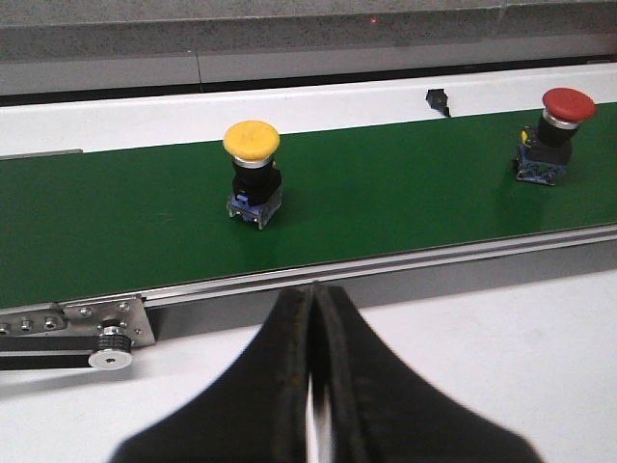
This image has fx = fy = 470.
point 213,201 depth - 37.7 cm
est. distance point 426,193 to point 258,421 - 34.6 cm
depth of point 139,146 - 51.9 cm
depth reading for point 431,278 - 42.0 cm
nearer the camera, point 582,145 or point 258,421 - point 258,421
